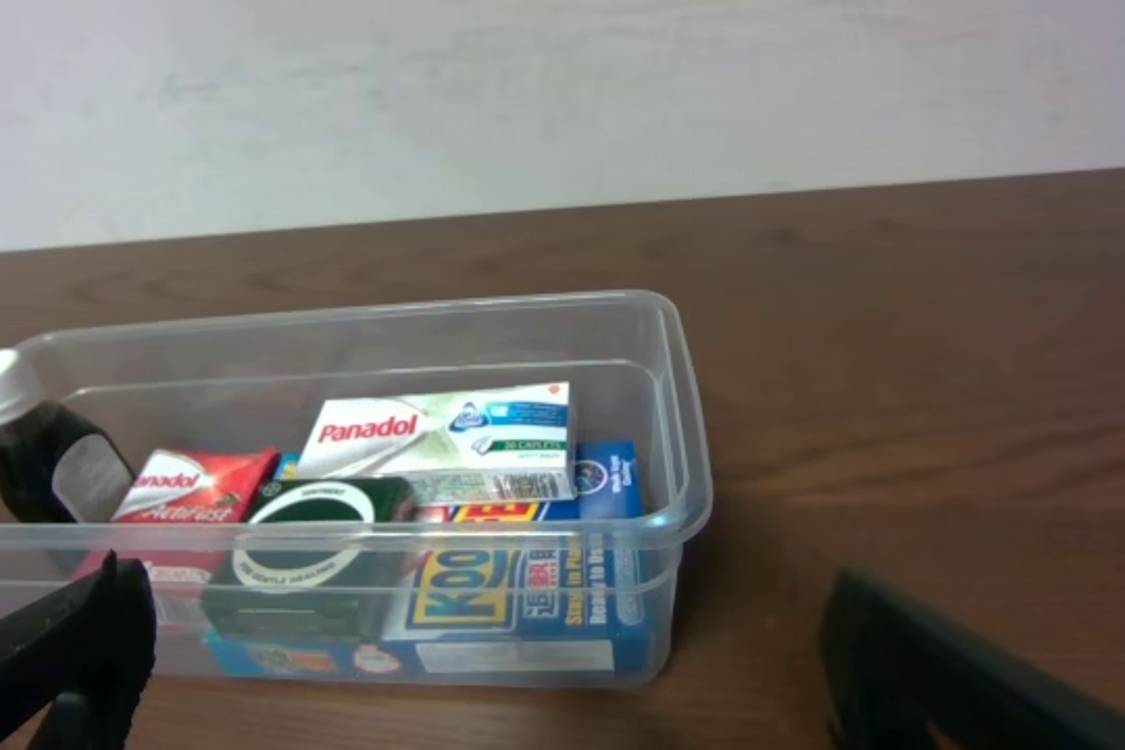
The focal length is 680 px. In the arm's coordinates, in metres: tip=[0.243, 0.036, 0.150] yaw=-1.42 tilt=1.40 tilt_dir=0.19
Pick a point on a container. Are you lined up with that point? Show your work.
Container: pixel (661, 309)
Where the gripper would land, going straight down: below the picture
Gap right in the picture ≈ 0.058 m
Gap up in the picture ≈ 0.182 m
Picture right, in the arm's axes = (cos(yaw), sin(yaw)) = (cos(-1.42), sin(-1.42)) = (0.150, -0.989)
Picture up, in the arm's axes = (-sin(yaw), cos(yaw)) = (0.989, 0.150)
Move = gap right × picture right + gap up × picture up = 0.058 × (0.150, -0.989) + 0.182 × (0.989, 0.150) = (0.189, -0.030) m
New position = tip + move = (0.243, 0.036) + (0.189, -0.030) = (0.432, 0.006) m
Distance to move = √(0.189² + (-0.030)²) = 0.191 m
Lined up (within 0.02 m)? 0.191 ≥ 0.02, so no
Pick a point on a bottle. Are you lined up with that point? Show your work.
Bottle: pixel (23, 451)
Where the gripper would land, going straight down: below the picture
Gap right in the picture ≈ -0.223 m
Gap up in the picture ≈ 0.163 m
Picture right, in the arm's axes = (cos(yaw), sin(yaw)) = (cos(-1.42), sin(-1.42)) = (0.150, -0.989)
Picture up, in the arm's axes = (-sin(yaw), cos(yaw)) = (0.989, 0.150)
Move = gap right × picture right + gap up × picture up = -0.223 × (0.150, -0.989) + 0.163 × (0.989, 0.150) = (0.128, 0.245) m
New position = tip + move = (0.243, 0.036) + (0.128, 0.245) = (0.371, 0.281) m
Distance to move = √(0.128² + 0.245²) = 0.276 m
Lined up (within 0.02 m)? 0.276 ≥ 0.02, so no
